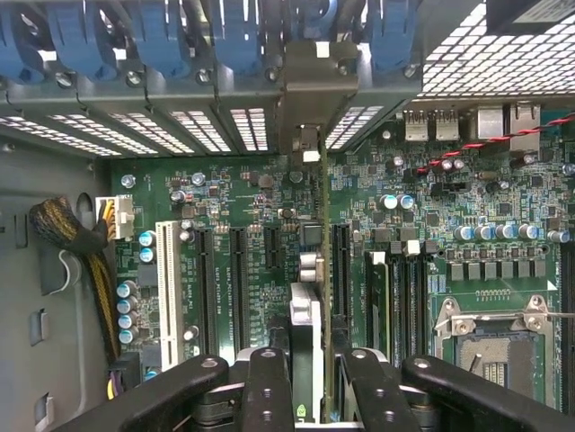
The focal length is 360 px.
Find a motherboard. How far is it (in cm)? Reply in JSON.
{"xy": [446, 265], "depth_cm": 21.9}
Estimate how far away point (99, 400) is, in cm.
19.9
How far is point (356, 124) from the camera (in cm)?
14.7
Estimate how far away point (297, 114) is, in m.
0.124
